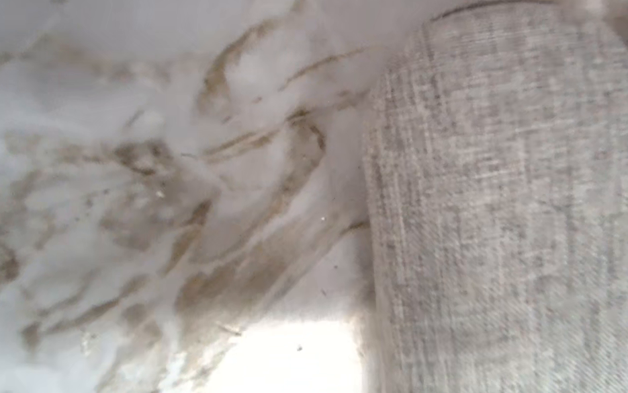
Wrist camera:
What is the depth value of the table at 25,165 (millimeters)? -> 103 mm
Between the grey case at 502,305 and point 225,372, which is at greater depth? -> point 225,372
Which object lies further away from the lens, point 426,253 or point 297,253? -> point 297,253
Need the closer of point 207,386 and point 619,359 to the camera. -> point 619,359
Let me know the depth of point 174,249. Give it in millimeters. -> 110 mm
